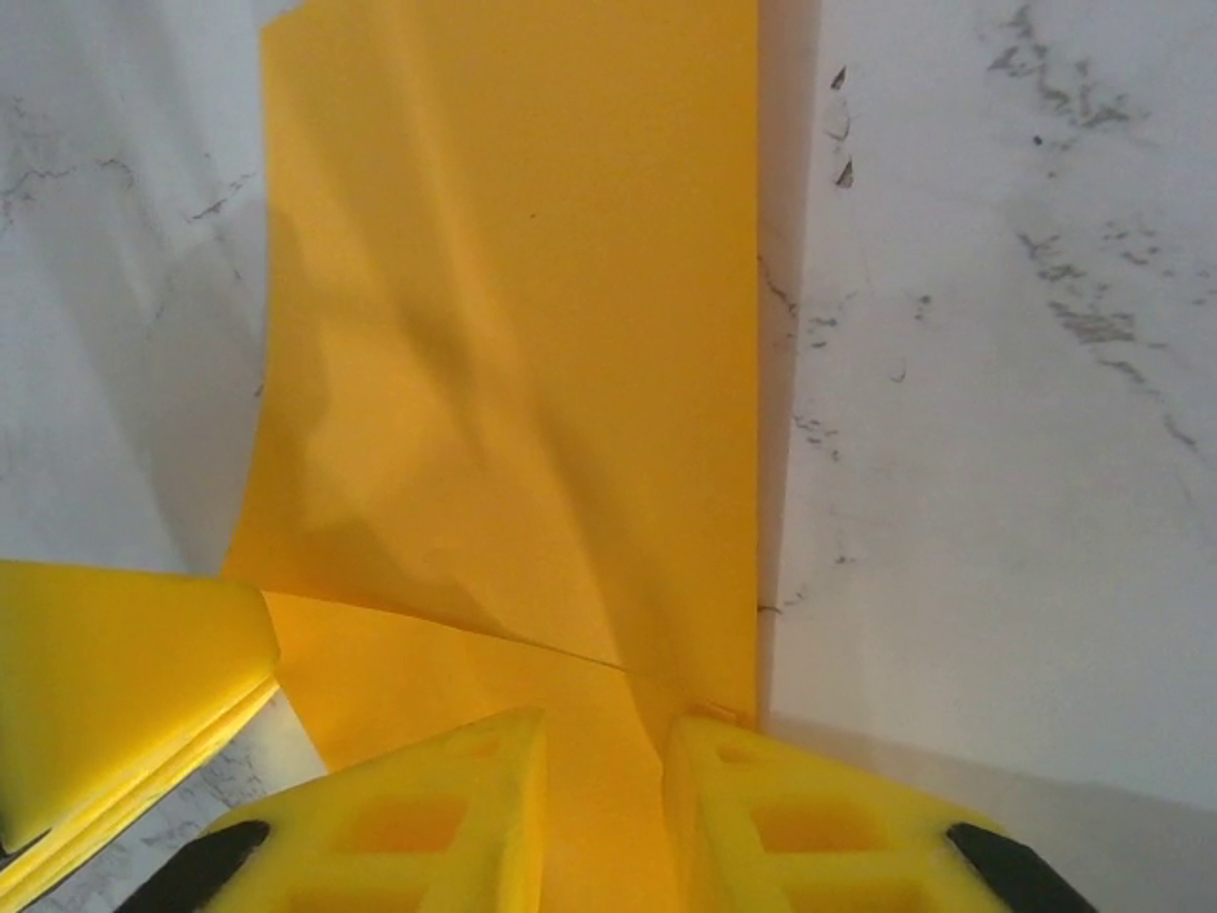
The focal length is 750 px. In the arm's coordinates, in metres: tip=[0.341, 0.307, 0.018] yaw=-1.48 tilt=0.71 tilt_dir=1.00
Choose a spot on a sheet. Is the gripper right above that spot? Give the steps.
Sheet: at (512, 343)
Spot straight below the gripper: (634, 738)
Offset right in the image ≈ -0.019 m
Offset up in the image ≈ 0.052 m
Image right, in the arm's axes = (cos(yaw), sin(yaw)) = (cos(-1.48), sin(-1.48)) = (0.091, -0.996)
Image up, in the arm's axes = (-sin(yaw), cos(yaw)) = (0.996, 0.091)
Move = offset right · image right + offset up · image up = -0.019 · (0.091, -0.996) + 0.052 · (0.996, 0.091) = (0.050, 0.024) m
Goal = tip + move = (0.341, 0.307) + (0.050, 0.024) = (0.391, 0.331) m
Length of the move = √(0.050² + 0.024²) = 0.055 m
Lined up (within 0.02 m)? 0.055 ≥ 0.02, so no
